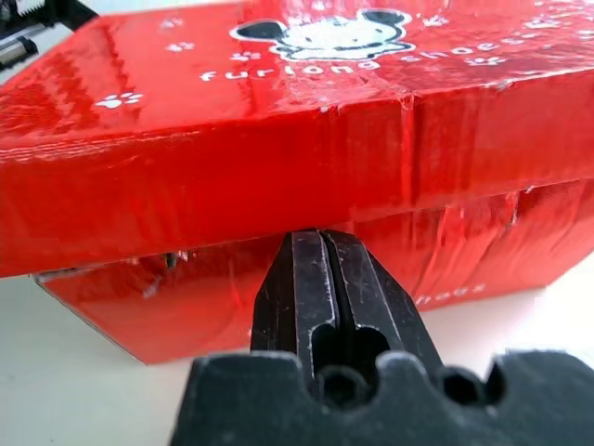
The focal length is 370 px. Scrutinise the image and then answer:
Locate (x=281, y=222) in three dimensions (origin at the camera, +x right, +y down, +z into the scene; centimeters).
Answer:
(-0.2, 0.0, 9.0)

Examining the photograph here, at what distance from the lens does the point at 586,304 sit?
164mm

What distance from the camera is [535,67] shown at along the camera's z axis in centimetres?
8.8

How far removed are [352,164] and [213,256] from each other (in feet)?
0.151

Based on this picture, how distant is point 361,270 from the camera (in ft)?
0.252

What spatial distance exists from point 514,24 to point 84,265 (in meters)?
0.155

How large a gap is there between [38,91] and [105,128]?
45 mm

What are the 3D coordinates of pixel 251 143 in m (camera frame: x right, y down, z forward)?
(-0.009, -0.017, 0.079)

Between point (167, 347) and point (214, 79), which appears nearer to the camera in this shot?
point (214, 79)

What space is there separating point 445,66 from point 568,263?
10.6cm

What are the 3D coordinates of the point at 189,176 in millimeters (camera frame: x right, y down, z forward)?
(-22, -10, 80)

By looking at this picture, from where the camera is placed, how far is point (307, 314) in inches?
2.47

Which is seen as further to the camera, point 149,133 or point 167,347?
point 167,347

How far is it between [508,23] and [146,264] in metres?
0.144

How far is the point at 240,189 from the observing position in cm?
8.4

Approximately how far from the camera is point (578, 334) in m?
0.155

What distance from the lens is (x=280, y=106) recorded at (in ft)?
0.263

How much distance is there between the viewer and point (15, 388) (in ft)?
0.479

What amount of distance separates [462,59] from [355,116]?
42 mm

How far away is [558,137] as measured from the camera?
9.2 cm
